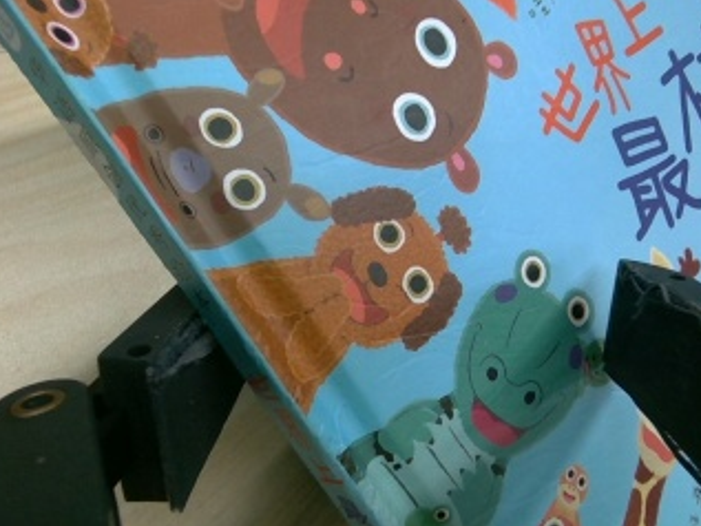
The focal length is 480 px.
Camera distance of the book at <416, 164> in inches? It may not be in the frame, in which case answer "not visible".
Answer:
approx. 3.3 in
Estimate, in the real 3D scene, the distance from the spot at pixel <80, 135> to the spot at pixel <662, 345>. Report lengths in inches.
Answer:
approx. 3.7 in
So how far away from us is the spot at pixel <335, 261> in this picture in inches?
Answer:
approx. 3.0 in
